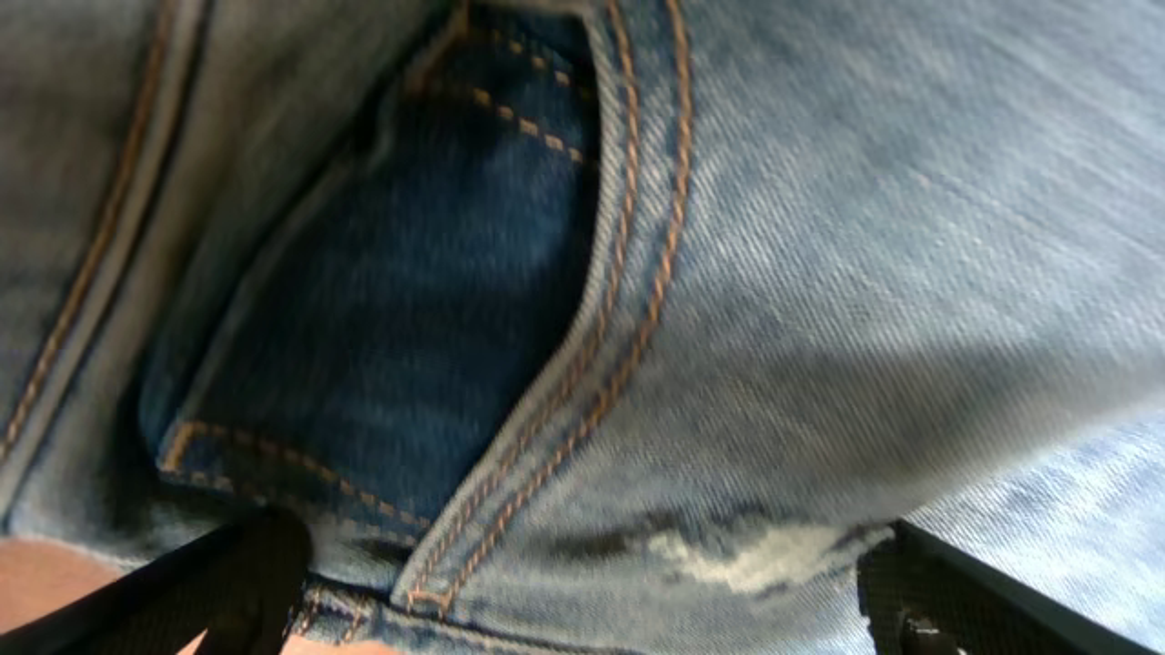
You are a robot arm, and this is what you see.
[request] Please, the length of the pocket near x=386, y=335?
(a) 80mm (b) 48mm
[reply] (a) 80mm
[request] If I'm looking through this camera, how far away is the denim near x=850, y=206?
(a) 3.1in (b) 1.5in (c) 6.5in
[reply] (a) 3.1in
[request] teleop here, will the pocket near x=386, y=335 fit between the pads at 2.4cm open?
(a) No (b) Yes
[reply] (a) No
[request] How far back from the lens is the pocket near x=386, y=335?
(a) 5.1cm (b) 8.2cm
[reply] (b) 8.2cm
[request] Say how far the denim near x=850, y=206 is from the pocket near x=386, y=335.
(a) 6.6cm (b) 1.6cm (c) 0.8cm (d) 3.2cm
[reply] (a) 6.6cm
